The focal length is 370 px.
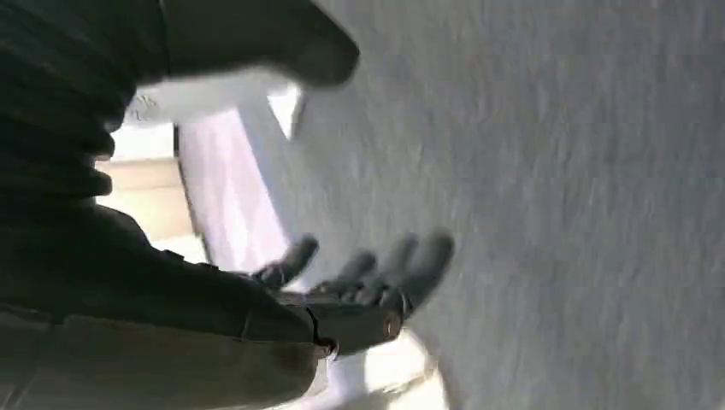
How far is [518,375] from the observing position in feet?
2.346

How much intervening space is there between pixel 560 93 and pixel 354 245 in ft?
2.313

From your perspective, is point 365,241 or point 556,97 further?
point 365,241

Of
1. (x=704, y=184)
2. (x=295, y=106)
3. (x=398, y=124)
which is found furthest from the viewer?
(x=295, y=106)

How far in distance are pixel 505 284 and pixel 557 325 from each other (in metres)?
0.108

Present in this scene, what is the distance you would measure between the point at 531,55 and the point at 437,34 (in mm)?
202

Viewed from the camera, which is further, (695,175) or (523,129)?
(523,129)

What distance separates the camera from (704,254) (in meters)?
0.444

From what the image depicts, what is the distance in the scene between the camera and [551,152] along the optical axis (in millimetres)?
567

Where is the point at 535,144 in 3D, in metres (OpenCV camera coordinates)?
(0.274, -0.101, 0.586)

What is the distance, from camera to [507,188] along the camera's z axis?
2.114 feet

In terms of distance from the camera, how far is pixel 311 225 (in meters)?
1.317

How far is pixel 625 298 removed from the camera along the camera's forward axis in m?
0.528

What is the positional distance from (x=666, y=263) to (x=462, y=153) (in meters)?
0.357

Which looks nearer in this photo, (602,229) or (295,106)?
(602,229)

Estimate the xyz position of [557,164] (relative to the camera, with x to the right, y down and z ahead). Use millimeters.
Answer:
(297, -67, 564)

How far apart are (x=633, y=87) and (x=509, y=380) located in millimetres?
571

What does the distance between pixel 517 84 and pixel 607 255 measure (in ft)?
0.962

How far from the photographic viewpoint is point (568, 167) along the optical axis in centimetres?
55.1

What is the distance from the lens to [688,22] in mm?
411

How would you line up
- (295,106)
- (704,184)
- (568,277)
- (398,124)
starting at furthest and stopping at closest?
1. (295,106)
2. (398,124)
3. (568,277)
4. (704,184)

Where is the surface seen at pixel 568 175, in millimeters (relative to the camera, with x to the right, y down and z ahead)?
(310, -49, 554)

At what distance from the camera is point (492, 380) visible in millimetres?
773
